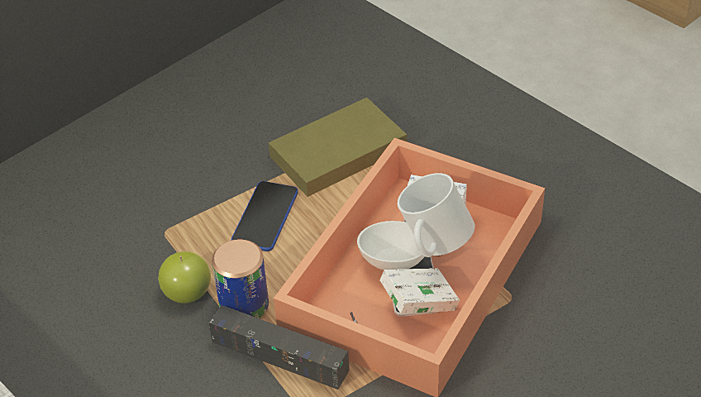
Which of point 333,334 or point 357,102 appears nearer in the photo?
point 333,334

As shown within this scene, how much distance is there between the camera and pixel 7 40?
191.0 centimetres

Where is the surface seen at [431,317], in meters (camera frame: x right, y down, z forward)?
(0.119, 0.175, 1.758)

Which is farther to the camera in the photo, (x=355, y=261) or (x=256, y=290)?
(x=355, y=261)

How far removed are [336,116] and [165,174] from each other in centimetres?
30.5

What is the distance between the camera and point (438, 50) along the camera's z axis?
7.256 ft

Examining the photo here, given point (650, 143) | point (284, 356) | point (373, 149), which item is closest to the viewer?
point (284, 356)

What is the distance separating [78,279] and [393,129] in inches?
22.57

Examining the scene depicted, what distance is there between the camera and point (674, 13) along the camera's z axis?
3.236 m

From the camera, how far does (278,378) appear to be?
169.2 cm

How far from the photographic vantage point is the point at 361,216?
6.145 feet

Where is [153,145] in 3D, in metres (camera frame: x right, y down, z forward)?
(-0.339, -0.092, 2.050)

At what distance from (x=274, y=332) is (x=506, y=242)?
1.203 feet

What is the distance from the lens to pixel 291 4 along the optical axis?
232.8cm

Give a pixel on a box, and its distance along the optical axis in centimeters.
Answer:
(335,145), 198.4 centimeters

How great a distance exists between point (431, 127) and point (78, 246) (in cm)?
62.7

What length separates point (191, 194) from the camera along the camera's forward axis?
6.434 feet

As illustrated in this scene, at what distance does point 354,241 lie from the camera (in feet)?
6.140
